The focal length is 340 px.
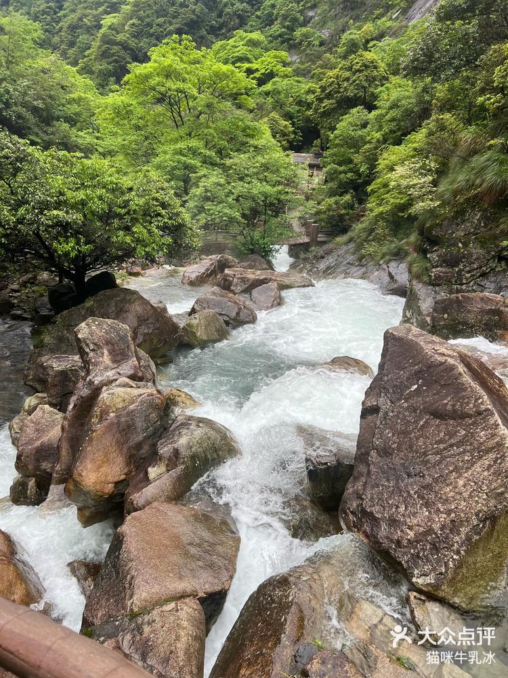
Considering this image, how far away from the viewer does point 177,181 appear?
71.3ft

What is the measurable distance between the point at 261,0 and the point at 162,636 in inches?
3235

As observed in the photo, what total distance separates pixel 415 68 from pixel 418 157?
139 inches

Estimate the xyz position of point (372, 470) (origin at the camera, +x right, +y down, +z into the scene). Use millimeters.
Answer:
(1780, 1974, 5145)

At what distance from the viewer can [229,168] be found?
22.8 metres

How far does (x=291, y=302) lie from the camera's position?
679 inches

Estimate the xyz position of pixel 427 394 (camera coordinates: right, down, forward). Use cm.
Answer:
(261, 84, 513)

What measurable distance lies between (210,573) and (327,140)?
39.0 metres

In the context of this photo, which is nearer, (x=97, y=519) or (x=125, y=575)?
(x=125, y=575)

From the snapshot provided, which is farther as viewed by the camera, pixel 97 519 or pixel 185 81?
pixel 185 81

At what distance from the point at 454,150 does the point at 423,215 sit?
115 inches

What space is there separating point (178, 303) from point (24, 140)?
27.8ft

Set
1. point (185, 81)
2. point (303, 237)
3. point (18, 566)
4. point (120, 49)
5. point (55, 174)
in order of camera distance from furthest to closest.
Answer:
point (120, 49) > point (303, 237) > point (185, 81) > point (55, 174) > point (18, 566)

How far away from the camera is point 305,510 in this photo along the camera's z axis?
5.99 m

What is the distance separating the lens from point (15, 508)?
22.4ft

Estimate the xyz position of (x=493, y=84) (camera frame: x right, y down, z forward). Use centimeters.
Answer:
(763, -811, 1089)

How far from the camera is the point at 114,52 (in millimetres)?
43875

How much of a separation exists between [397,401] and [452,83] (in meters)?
15.8

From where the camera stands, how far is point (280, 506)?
614 centimetres

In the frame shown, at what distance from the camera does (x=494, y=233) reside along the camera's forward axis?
11.0 m

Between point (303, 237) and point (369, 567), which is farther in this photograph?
point (303, 237)

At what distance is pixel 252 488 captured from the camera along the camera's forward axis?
21.4ft

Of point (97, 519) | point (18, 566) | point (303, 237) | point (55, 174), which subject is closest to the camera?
point (18, 566)
